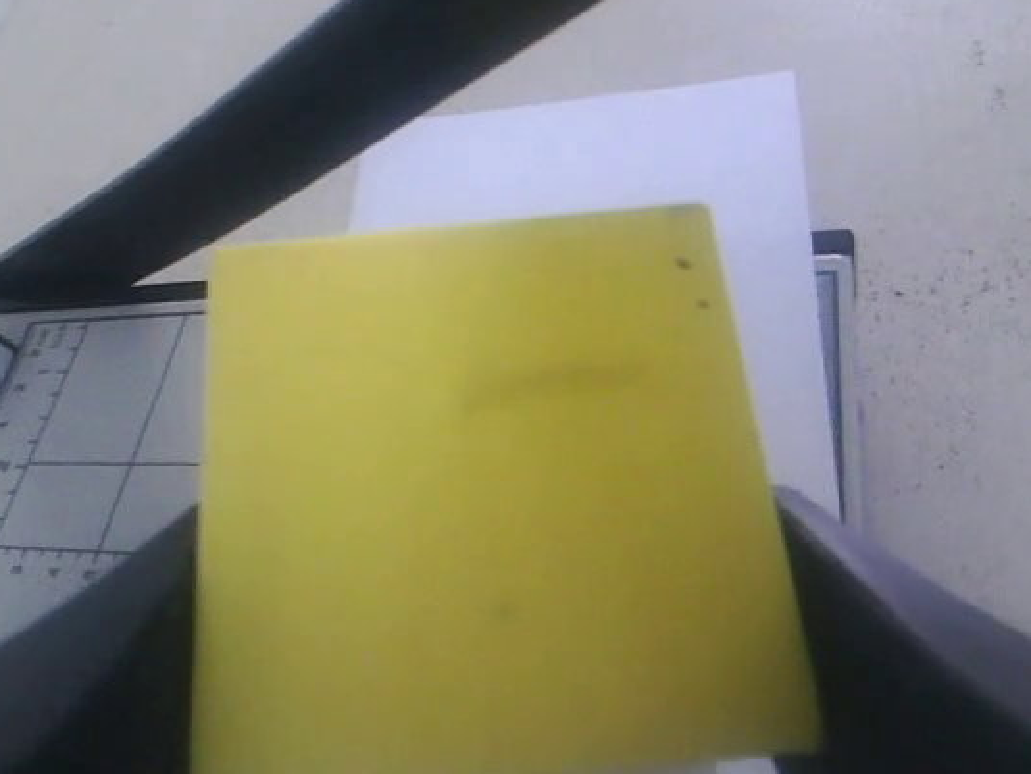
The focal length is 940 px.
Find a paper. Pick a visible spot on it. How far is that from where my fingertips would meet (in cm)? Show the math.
Where the fingertips would meet: at (509, 598), depth ≈ 12.0 cm
Paper: at (493, 561), depth ≈ 9.6 cm
Ahead = object depth - fingertip depth = 9.6 - 12.0 = -2.4 cm
Right of the fingertips ≈ -0.2 cm
Down from the fingertips ≈ -1.0 cm
Distance = √(ahead² + right² + down²) = √((-2.4)² + (-0.2)² + (-1.0)²) = 2.6 cm
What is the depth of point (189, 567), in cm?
9.8
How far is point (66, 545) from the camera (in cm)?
21.2
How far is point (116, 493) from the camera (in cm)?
21.5
